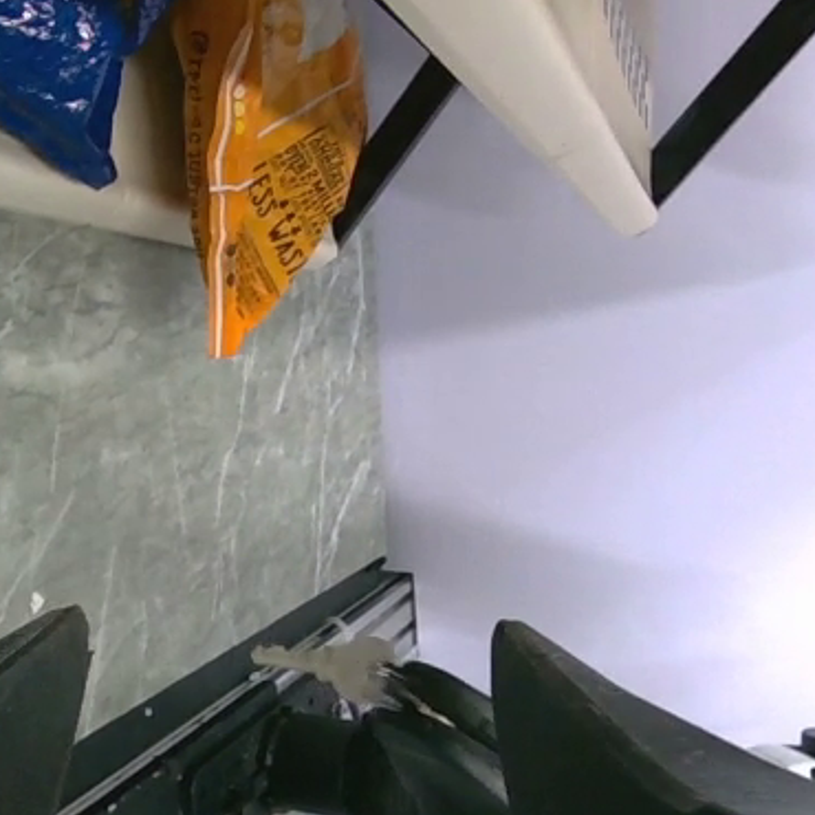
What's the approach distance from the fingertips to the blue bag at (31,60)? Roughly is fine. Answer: Estimated 0.22 m.
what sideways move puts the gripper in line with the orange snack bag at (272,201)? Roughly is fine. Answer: My estimate is 0.02 m left.
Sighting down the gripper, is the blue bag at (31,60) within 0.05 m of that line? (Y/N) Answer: N
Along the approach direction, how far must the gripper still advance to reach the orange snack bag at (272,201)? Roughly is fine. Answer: The orange snack bag at (272,201) is 0.31 m ahead.
